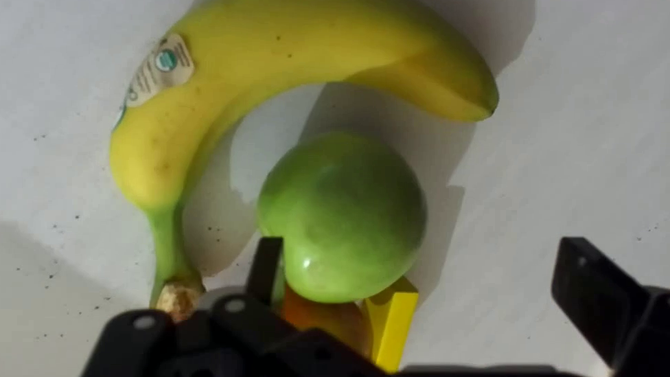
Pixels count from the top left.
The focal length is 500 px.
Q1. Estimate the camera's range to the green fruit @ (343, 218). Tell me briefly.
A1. The camera is separated from the green fruit @ (343, 218) by 192 mm.

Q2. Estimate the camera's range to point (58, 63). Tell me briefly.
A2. The camera is separated from point (58, 63) by 197 mm.

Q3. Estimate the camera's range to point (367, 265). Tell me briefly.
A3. The camera is separated from point (367, 265) by 198 mm.

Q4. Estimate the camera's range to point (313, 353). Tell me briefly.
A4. The camera is separated from point (313, 353) by 91 mm.

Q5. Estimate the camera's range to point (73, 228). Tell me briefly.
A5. The camera is separated from point (73, 228) by 216 mm.

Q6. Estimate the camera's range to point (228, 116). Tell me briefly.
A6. The camera is separated from point (228, 116) by 196 mm.

